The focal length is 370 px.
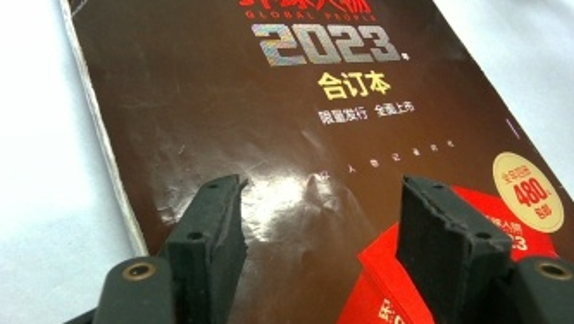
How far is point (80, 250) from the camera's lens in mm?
96

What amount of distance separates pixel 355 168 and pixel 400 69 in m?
0.071

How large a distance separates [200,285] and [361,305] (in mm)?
68

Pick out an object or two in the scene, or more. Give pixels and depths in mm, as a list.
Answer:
- cover (318, 207): 128 mm

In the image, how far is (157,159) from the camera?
0.111 meters

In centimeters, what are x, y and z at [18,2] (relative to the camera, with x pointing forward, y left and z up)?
(12.4, 8.8, 5.2)

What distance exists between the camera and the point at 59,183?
102mm

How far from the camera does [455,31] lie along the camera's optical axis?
0.243 meters

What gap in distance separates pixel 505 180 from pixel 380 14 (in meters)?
0.108

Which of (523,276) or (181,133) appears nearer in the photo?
(523,276)

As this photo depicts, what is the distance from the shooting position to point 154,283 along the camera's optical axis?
60 millimetres

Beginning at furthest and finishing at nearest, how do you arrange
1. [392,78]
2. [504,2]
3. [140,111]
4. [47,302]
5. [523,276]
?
[504,2] > [392,78] > [140,111] > [47,302] > [523,276]

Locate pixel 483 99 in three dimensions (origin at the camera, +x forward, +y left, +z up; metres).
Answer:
(0.208, -0.110, 0.035)

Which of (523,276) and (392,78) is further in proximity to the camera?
(392,78)

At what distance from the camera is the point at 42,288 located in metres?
0.089

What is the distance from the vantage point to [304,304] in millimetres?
110

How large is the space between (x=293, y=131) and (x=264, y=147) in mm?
15

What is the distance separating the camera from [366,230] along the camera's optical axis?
0.434 ft
